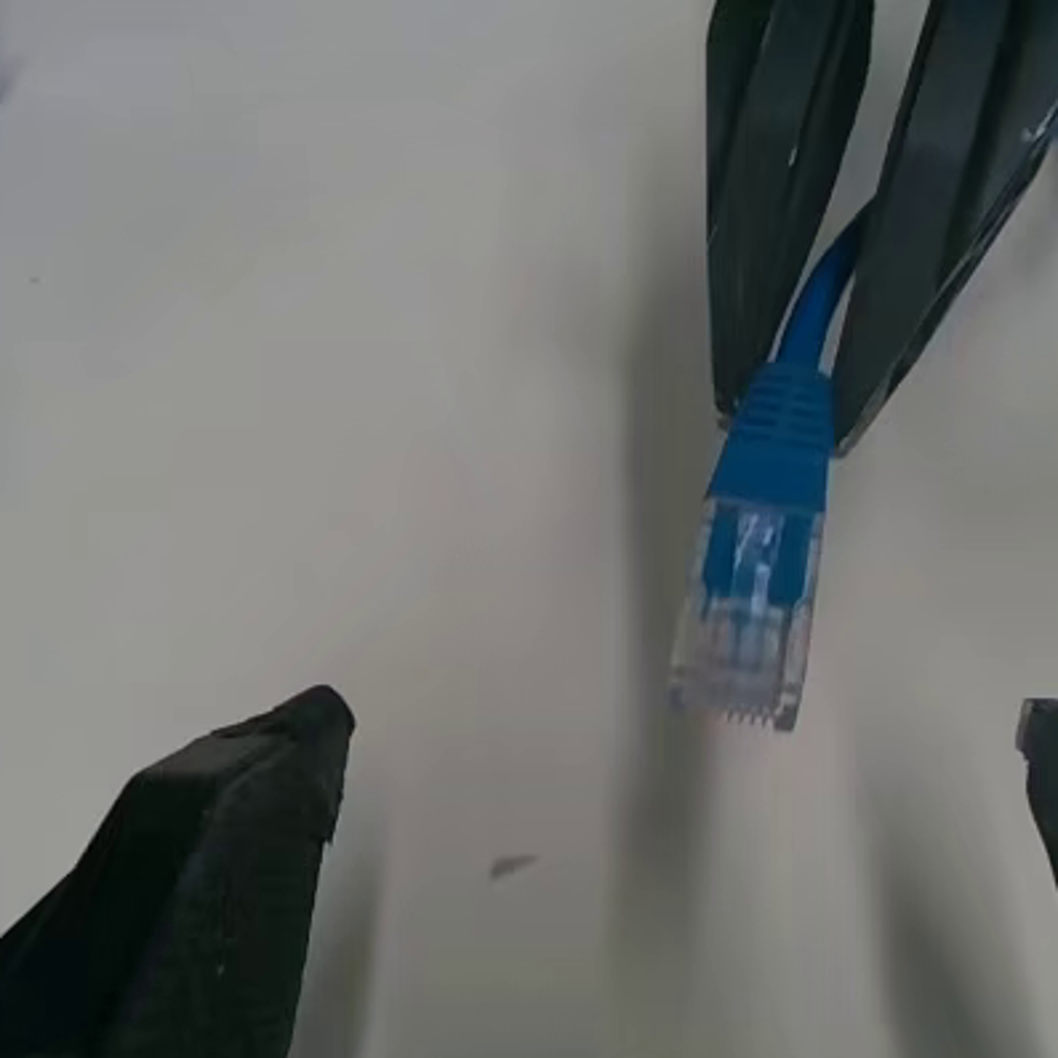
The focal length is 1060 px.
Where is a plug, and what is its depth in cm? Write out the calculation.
Location: (747, 590)
Edge pixels: (702, 526), (819, 552)
Span in the image = √((819 − 702)² + (552 − 526)²) = 120 px
Real span ≈ 1.1 cm
Distance = focal length × real span ÷ span in the image = 1060 × 1.1 ÷ 120 = 9.7 cm
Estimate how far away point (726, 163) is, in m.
0.11
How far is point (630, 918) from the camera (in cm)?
14.0
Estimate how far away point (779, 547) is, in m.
0.10
